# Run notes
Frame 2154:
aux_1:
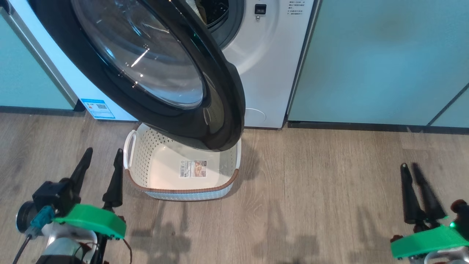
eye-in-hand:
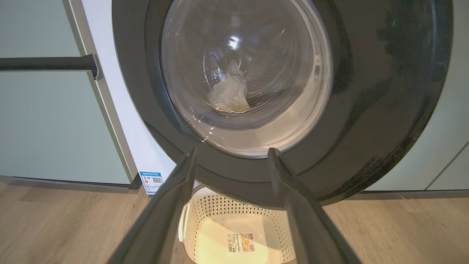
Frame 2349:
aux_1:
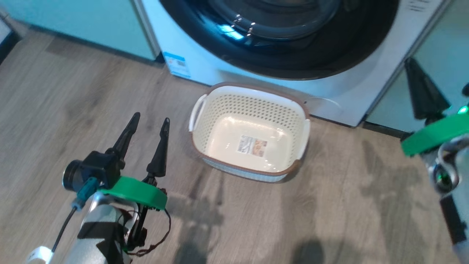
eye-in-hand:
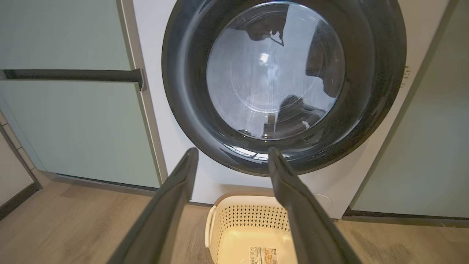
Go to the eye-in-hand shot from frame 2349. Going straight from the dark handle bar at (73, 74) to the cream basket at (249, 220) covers 68.5 cm.
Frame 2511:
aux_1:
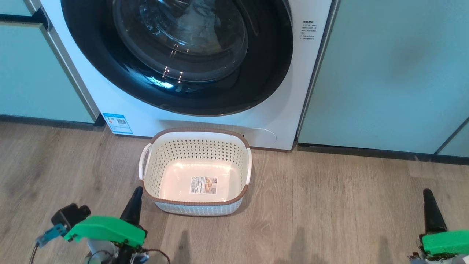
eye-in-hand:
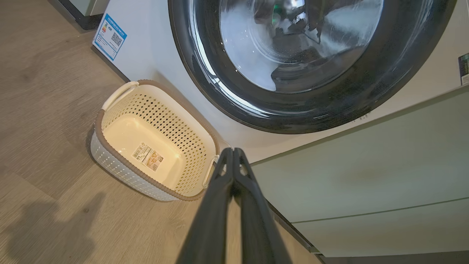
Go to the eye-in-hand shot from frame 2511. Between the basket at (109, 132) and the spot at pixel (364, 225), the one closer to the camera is the basket at (109, 132).
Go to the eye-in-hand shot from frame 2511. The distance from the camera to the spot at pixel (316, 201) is 69.1 cm.
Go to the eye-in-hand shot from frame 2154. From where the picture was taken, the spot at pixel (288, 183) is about 7.2 cm away.
